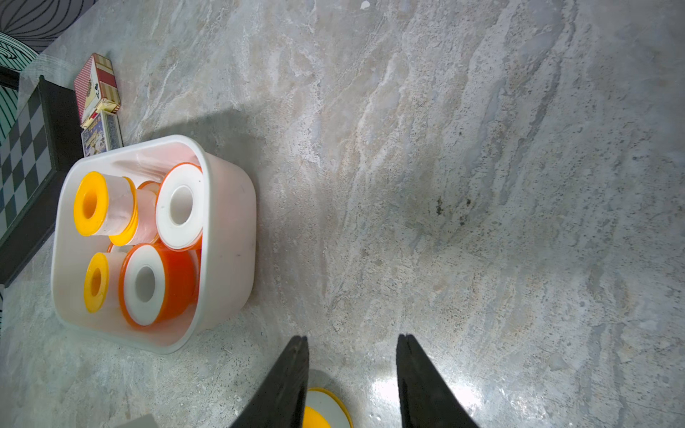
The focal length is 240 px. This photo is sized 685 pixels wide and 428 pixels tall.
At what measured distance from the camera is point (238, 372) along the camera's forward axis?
0.235 metres

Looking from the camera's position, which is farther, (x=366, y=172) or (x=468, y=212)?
(x=366, y=172)

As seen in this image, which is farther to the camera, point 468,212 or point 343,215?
point 343,215

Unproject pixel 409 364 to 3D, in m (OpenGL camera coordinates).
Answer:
(0.021, -0.047, -0.079)

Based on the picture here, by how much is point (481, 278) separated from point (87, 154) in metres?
0.529

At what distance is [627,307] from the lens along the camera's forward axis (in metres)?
0.140

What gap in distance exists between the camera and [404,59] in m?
0.195

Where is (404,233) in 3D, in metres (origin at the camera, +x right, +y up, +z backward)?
(0.044, -0.015, -0.184)

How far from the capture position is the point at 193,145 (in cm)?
19.6

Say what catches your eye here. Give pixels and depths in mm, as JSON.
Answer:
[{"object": "box", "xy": [229, 222], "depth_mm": 196}]

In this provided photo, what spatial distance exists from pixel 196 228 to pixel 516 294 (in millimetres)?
236

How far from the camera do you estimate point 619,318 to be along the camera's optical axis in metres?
0.140

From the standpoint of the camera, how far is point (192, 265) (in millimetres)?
242

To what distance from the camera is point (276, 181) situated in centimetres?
23.3

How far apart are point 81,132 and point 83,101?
0.044 meters

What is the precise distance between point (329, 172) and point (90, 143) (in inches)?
15.63

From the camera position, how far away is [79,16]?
0.407 m

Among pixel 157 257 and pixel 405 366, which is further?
pixel 157 257
